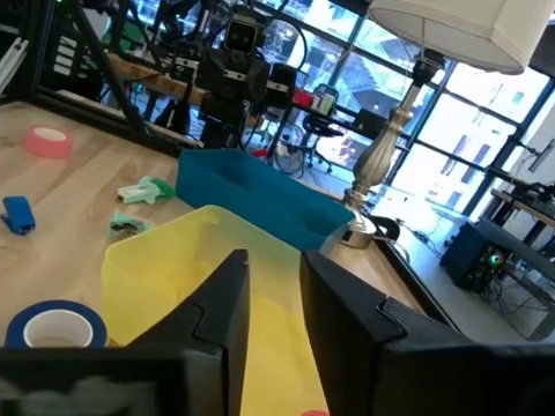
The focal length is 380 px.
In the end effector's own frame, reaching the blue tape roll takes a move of 13.9 centimeters to the left, 10.9 centimeters down and 13.2 centimeters forward.
